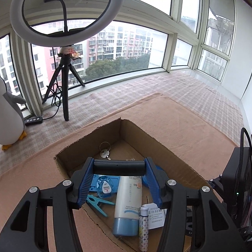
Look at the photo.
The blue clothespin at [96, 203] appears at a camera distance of 163 mm.
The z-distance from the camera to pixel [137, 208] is 154 mm.
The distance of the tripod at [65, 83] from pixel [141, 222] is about 361 mm.
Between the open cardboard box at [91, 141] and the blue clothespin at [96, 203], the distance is 117 mm.
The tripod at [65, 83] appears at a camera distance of 288 mm.
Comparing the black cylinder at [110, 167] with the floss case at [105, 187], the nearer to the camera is the black cylinder.
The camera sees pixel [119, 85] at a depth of 527 mm.
